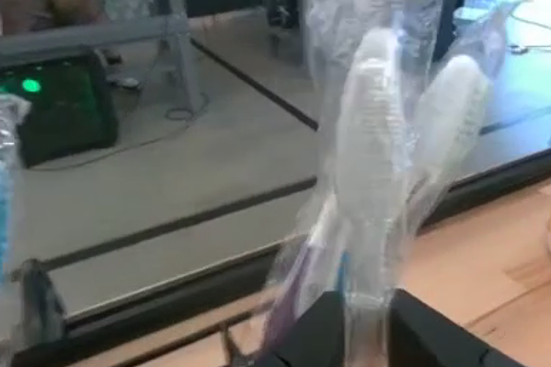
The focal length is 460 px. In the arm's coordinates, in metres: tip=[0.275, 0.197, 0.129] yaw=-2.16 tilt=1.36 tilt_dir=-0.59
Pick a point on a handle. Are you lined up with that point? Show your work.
Handle: pixel (363, 330)
Where the gripper would land if lowered vertically: (368, 307)
Error right in the image ≈ -0.002 m
Error up in the image ≈ -0.011 m
Image right, in the arm's axes = (cos(yaw), sin(yaw)) = (cos(-2.16), sin(-2.16)) = (-0.556, -0.831)
Image up, in the arm's axes = (-sin(yaw), cos(yaw)) = (0.831, -0.556)
Move = error right × image right + error up × image up = -0.002 × (-0.556, -0.831) + (-0.011) × (0.831, -0.556) = (-0.008, 0.008) m
Goal = tip + move = (0.275, 0.197) + (-0.008, 0.008) = (0.267, 0.205) m
Length of the move = √((-0.008)² + 0.008²) = 0.011 m
Lined up (within 0.02 m)? 0.011 < 0.02, so yes
